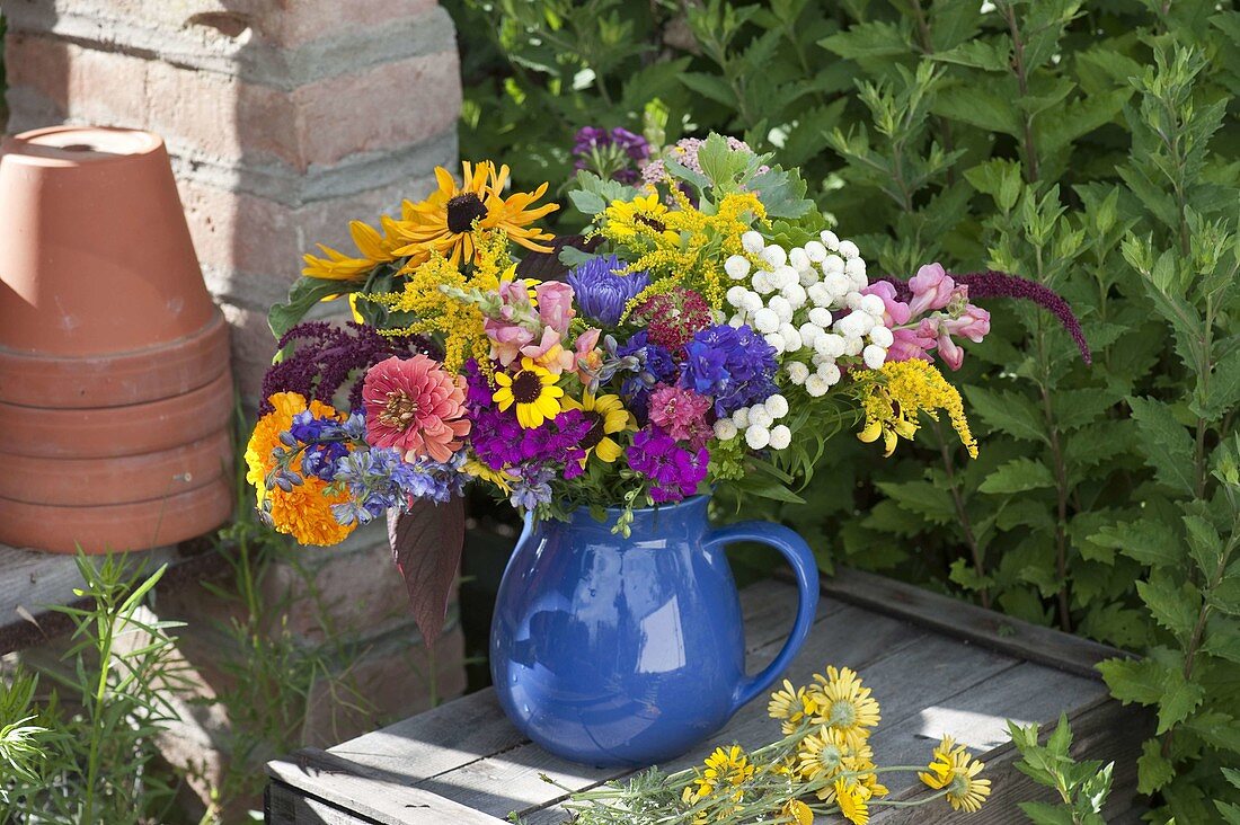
[request] Tell me if the pitcher handle is wider than 0.03 m. Yes or no?
[reply] Yes
[request] Do you know how wide the blue ceramic pitcher is?
[reply] 0.21 m
[request] Could you estimate how far the purple amaranth plume near (1012,290) is from the camera?
[reply] 1.39 m
[request] Depth to the wooden plank near (487,723), please.
[reply] 1.53 m
